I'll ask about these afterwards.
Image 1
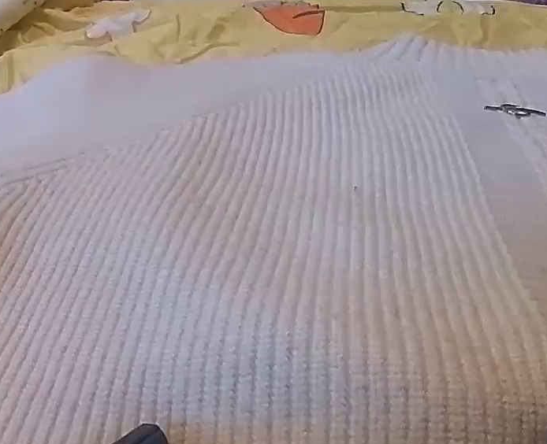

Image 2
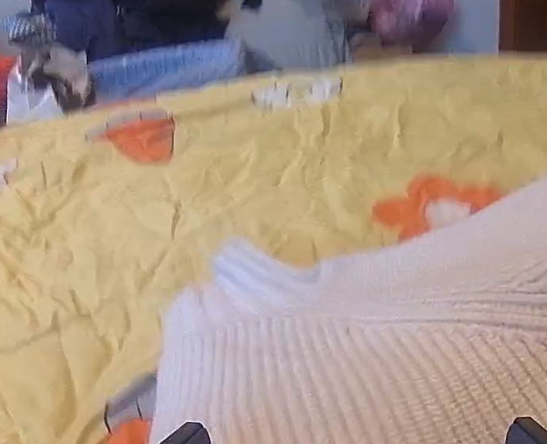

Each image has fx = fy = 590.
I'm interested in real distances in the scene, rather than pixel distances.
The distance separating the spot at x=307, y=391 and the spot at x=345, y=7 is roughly 1.87 meters.
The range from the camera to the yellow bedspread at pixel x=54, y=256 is 0.41 meters.
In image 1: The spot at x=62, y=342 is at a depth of 0.17 meters.
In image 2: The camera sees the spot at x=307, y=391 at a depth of 0.17 meters.
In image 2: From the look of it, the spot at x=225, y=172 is 0.48 meters from the camera.
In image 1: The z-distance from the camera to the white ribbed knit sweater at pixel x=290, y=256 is 0.20 meters.
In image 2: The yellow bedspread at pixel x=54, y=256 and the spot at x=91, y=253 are 0.03 meters apart.
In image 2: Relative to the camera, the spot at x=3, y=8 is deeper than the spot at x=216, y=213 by 1.82 meters.
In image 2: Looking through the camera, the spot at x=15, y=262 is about 0.40 meters away.
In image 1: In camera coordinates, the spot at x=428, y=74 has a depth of 0.37 meters.
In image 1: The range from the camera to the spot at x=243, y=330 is 0.17 meters.
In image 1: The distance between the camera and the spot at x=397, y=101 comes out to 0.33 meters.
